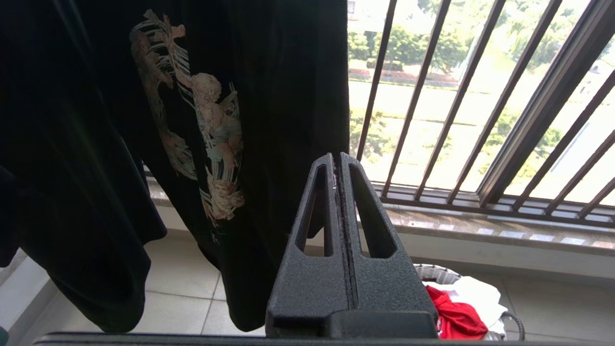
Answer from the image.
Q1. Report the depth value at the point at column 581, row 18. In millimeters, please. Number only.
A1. 794

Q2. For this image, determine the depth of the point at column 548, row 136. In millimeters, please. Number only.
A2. 1031

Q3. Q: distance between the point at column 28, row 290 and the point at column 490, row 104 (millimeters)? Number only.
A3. 1709

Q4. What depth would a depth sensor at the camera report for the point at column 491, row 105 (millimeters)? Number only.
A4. 963

